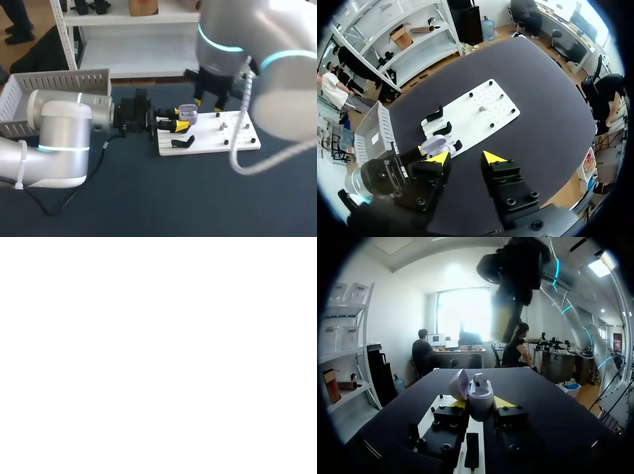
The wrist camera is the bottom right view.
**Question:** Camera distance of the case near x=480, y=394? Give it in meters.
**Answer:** 0.096 m

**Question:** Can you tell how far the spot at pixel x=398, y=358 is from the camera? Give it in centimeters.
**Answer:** 170.6 cm

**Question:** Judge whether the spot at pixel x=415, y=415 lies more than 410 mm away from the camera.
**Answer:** nope

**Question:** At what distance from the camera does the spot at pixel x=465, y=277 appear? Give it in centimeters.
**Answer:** 203.8 cm

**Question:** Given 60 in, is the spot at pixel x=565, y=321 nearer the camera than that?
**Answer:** nope

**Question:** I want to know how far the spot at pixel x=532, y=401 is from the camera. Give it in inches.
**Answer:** 11.3 in

